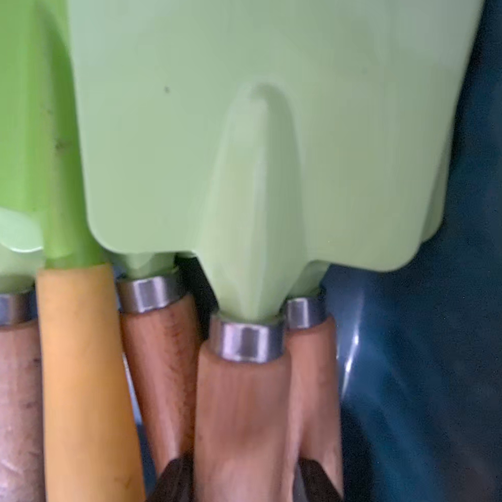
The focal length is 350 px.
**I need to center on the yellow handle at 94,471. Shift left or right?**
From what I can see, left.

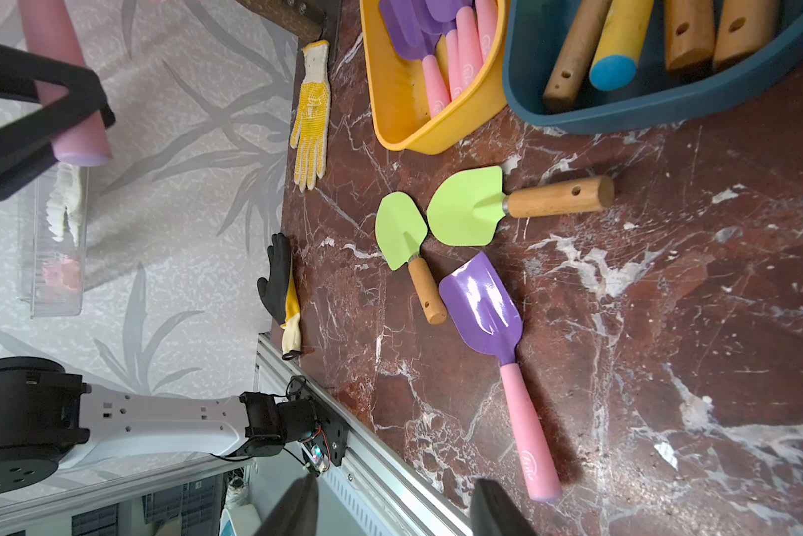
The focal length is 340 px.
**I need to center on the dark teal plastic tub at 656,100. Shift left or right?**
From what I can see, right.

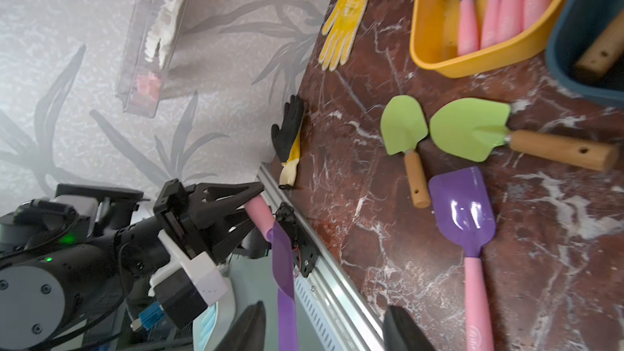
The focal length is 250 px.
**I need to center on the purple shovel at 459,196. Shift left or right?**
From what I can see, right.

